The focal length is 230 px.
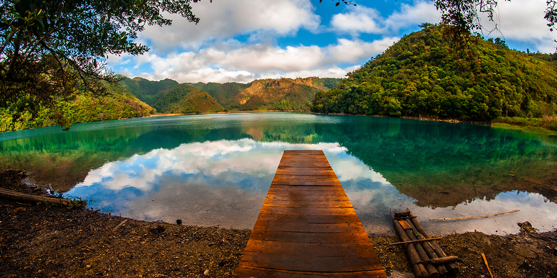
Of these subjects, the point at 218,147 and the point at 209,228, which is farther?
the point at 218,147

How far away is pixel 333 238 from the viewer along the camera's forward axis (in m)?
3.30

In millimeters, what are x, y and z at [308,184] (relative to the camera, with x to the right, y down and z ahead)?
(766, 1180, 5820)

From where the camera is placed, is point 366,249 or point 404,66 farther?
point 404,66

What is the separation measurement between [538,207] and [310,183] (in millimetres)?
8253

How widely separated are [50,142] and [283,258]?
4024cm

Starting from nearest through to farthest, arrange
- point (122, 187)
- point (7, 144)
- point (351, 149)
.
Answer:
1. point (122, 187)
2. point (351, 149)
3. point (7, 144)

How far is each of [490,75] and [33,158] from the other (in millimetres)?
72759

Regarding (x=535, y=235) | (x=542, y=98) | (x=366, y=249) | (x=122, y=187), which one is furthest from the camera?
(x=542, y=98)

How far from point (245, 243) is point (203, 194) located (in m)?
4.53

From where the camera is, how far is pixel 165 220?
7.01 meters

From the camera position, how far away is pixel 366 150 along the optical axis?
1895 centimetres

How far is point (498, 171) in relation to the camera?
1254 cm

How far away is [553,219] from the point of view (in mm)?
6843

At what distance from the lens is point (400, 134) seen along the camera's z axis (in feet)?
97.4

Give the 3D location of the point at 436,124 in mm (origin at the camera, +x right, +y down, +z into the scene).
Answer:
(28492, -2557, 41123)

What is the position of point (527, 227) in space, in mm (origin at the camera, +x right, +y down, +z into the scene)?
(6803, 2431, 6235)

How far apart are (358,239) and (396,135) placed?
95.9ft

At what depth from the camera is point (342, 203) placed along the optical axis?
15.0 feet

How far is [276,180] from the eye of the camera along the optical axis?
6239mm

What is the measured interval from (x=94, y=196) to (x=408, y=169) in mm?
15552

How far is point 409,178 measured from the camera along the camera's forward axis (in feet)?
36.8

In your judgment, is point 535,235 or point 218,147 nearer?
point 535,235
